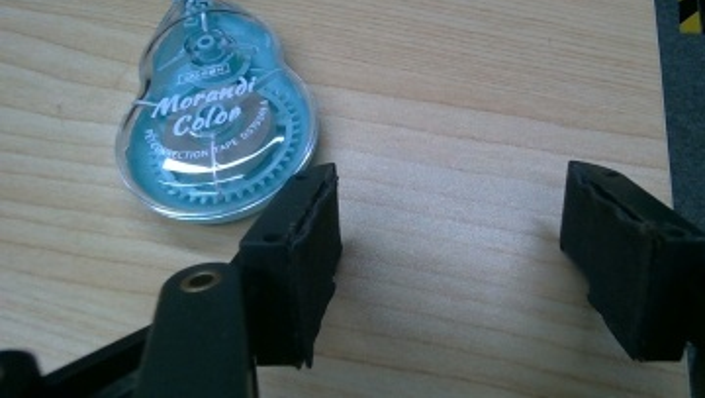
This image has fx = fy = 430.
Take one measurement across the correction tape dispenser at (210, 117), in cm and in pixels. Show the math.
True span ≈ 6.0 cm
Endpoints: (144, 200), (274, 38)
Span in pixels = √((274 - 144)² + (200 - 38)²) = 208 px
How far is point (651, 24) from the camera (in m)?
0.151
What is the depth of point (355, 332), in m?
0.099
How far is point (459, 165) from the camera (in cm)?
12.1
